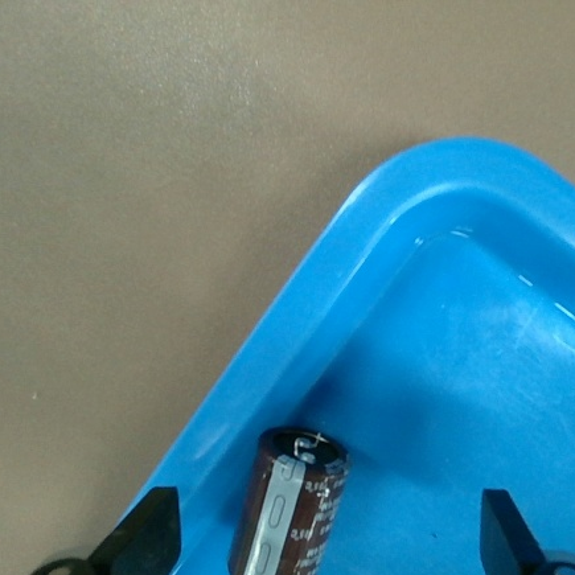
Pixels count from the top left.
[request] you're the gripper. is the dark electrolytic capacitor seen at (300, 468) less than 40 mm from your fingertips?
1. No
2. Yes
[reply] 2.
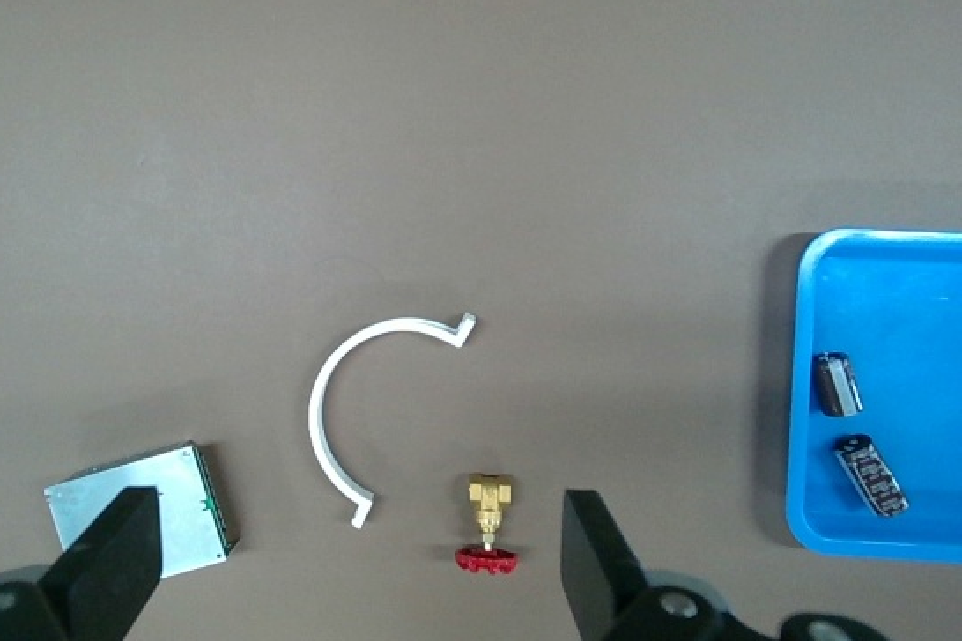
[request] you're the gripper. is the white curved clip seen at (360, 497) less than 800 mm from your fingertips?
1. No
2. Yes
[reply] 2.
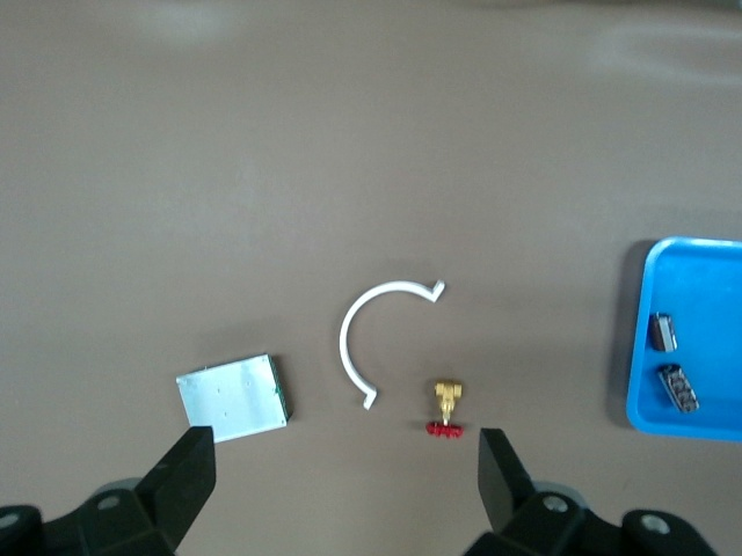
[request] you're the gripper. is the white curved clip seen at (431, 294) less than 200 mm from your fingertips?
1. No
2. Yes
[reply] 1.
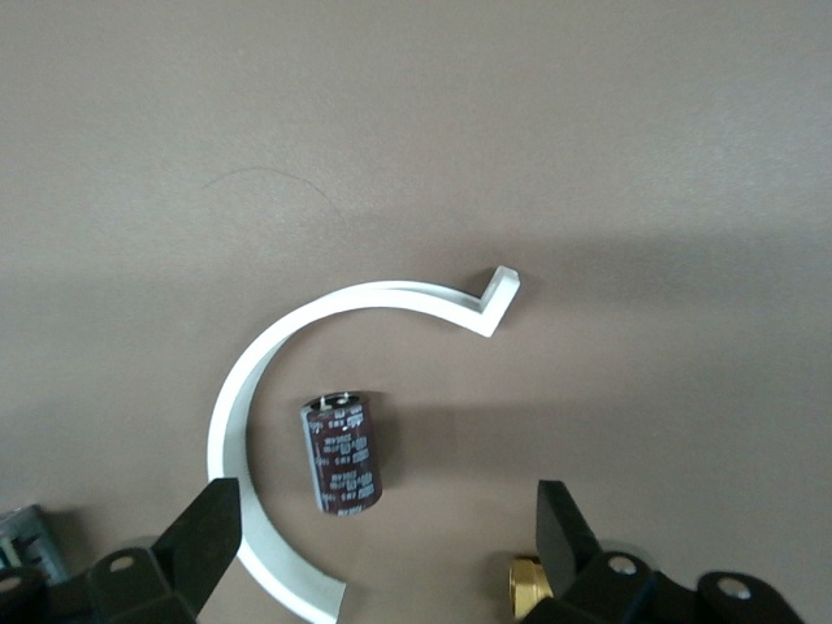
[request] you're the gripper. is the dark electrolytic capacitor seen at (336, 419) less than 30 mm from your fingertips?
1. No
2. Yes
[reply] 1.
